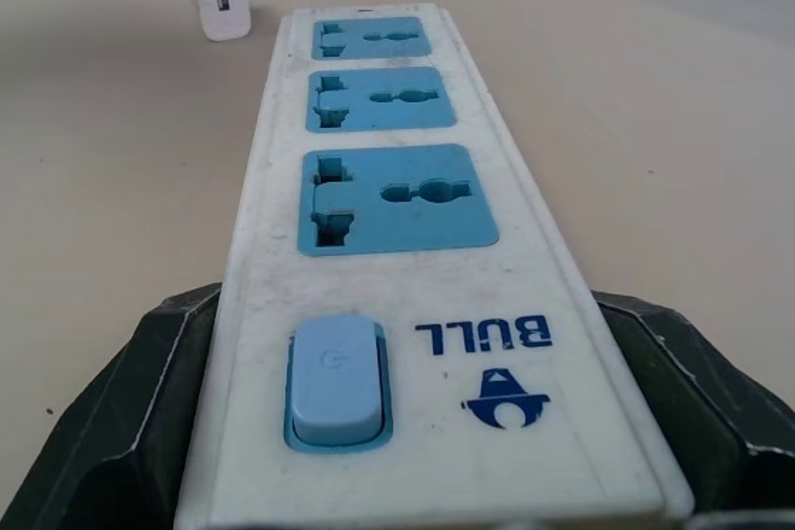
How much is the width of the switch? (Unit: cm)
1.1 cm.
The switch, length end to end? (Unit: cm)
1.6 cm.
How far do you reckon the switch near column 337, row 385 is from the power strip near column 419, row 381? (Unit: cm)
1.1 cm.
